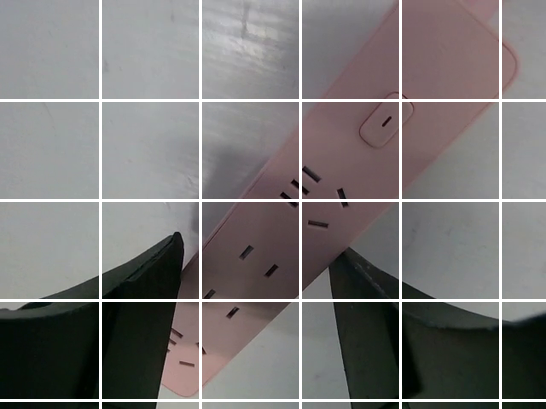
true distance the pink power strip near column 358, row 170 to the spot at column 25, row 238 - 173 mm
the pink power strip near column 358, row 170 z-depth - 113 mm
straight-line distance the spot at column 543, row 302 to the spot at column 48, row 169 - 244 mm
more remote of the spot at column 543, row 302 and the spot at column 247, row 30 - the spot at column 543, row 302
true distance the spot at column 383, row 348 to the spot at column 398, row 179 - 58 mm
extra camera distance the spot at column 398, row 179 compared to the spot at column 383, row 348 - 35 mm
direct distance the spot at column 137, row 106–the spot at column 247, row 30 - 56 mm
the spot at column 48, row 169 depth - 156 mm
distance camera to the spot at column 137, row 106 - 140 mm
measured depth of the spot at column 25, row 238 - 174 mm
